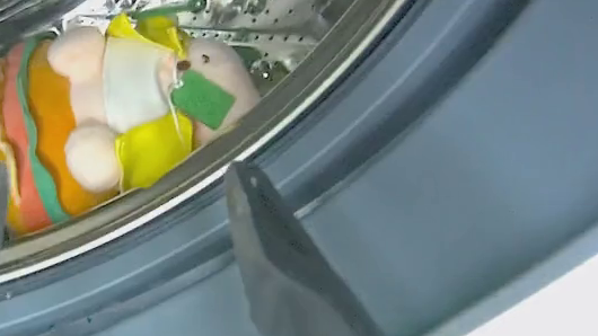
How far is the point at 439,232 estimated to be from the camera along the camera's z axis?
7.06 inches

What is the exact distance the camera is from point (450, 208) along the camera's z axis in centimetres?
17.9

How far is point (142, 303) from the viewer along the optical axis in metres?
0.20

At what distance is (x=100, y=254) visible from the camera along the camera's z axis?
211 mm

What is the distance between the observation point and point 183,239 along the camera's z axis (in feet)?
0.72
